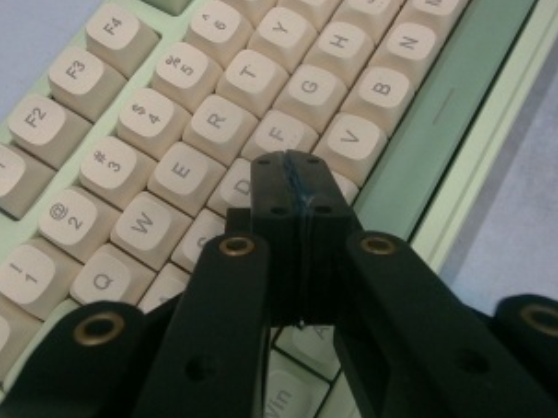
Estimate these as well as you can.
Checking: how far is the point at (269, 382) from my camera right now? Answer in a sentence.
Along the camera's viewing axis, the point at (269, 382) is 9.7 centimetres out.

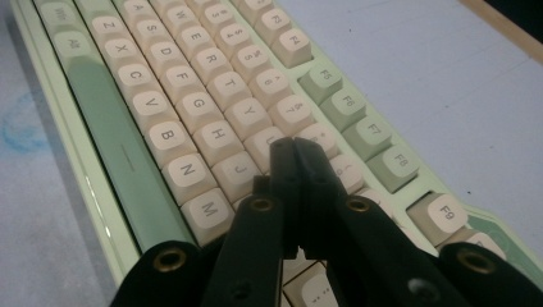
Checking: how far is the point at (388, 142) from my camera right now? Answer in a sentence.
Along the camera's viewing axis, the point at (388, 142) is 13.1 centimetres out.

